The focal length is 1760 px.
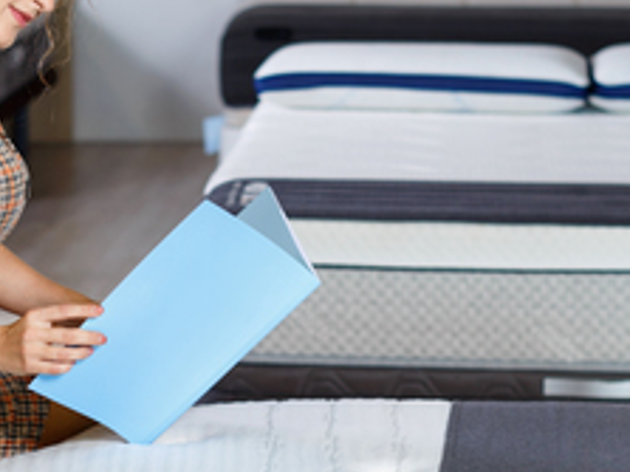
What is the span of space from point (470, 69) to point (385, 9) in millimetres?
1156

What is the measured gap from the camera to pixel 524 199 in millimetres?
2498

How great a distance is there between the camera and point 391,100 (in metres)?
3.36

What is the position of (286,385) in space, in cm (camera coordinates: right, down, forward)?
(-4, 21, 244)

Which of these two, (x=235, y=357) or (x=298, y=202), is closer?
(x=235, y=357)

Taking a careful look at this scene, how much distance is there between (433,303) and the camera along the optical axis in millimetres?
2403

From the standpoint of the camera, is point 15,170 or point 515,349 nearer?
point 15,170

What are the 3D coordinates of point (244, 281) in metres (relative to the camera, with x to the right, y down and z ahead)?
(-0.07, 0.04, 1.62)

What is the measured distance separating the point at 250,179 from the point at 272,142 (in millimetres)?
348

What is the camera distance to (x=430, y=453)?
1.70 m

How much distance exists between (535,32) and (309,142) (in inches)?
62.2

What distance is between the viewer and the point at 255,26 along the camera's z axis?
14.6 ft

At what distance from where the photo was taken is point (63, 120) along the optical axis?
561cm

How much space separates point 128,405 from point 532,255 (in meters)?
0.86

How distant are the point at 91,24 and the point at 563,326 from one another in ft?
11.0

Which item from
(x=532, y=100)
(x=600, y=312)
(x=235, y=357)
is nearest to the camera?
(x=235, y=357)

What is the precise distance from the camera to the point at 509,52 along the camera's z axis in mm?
3507

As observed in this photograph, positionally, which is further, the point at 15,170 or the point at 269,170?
the point at 269,170

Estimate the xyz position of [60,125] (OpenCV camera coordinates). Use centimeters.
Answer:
(-81, -35, 561)

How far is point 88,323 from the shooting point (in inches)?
65.4

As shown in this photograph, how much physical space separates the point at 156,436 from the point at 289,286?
0.76 ft

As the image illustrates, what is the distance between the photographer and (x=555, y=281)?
94.0 inches

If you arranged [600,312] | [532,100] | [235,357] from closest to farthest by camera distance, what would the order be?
1. [235,357]
2. [600,312]
3. [532,100]
